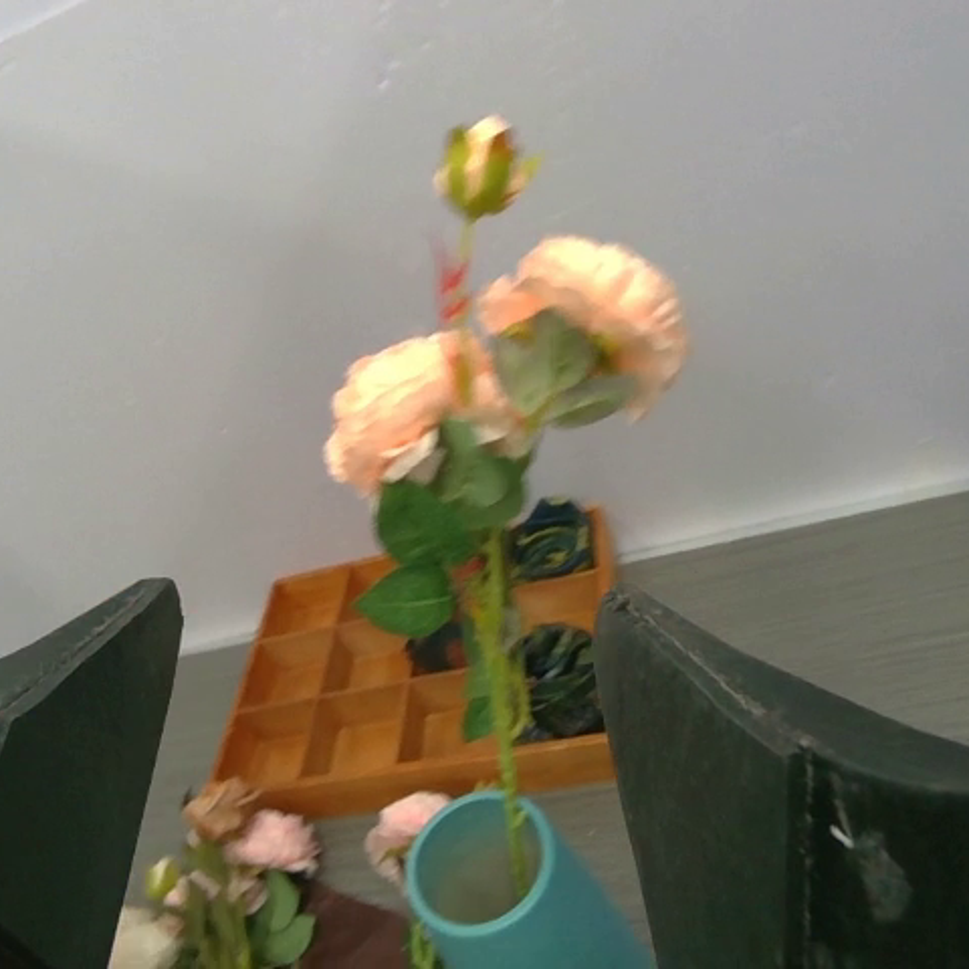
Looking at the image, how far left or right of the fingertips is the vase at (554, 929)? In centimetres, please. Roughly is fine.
right: 7 cm

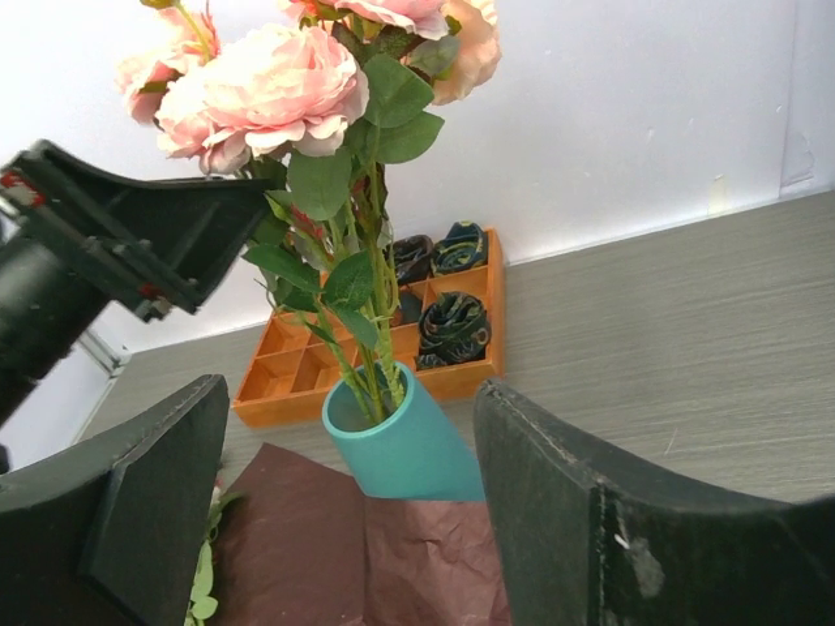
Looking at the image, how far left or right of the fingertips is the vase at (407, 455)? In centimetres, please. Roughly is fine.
right: 4 cm

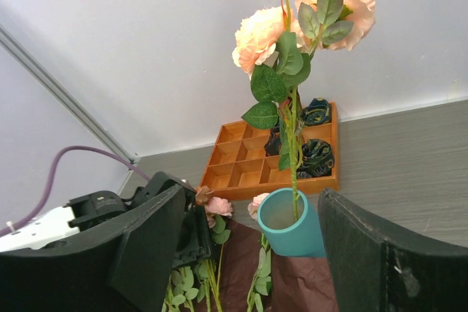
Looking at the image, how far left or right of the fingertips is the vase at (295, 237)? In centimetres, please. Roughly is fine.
right: 5 cm

